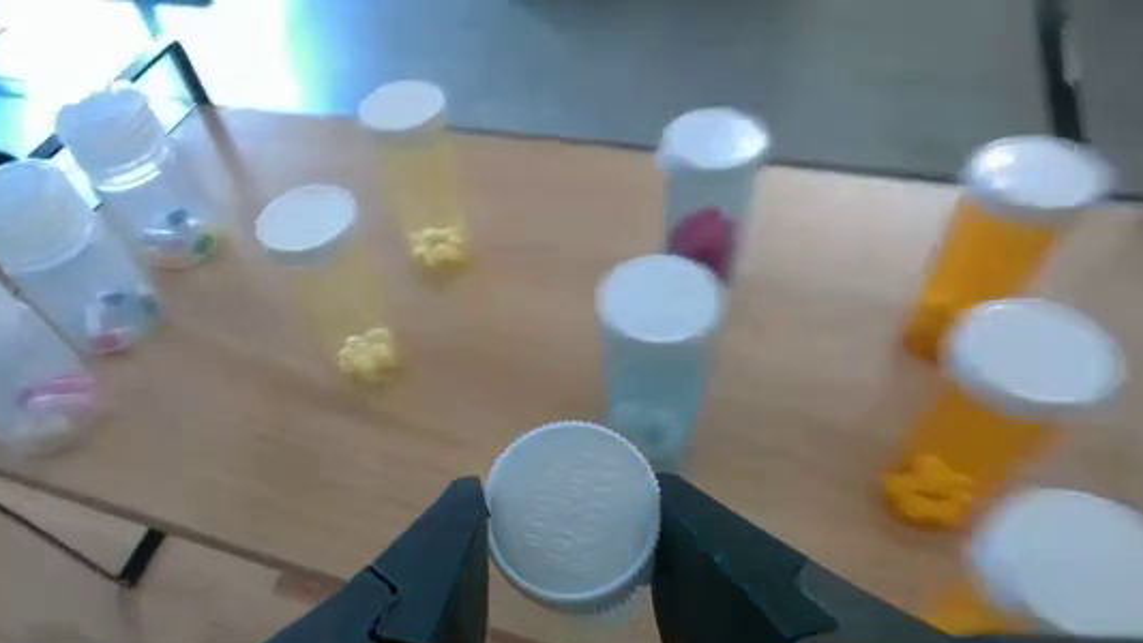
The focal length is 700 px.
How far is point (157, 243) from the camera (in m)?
0.264
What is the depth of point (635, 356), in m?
0.153
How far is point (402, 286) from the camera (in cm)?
25.5
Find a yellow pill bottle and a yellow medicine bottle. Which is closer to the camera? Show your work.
Yellow pill bottle: at (1032, 356), depth ≈ 13.4 cm
Yellow medicine bottle: at (402, 110), depth ≈ 20.8 cm
Comparison: 13.4 < 20.8
Answer: yellow pill bottle
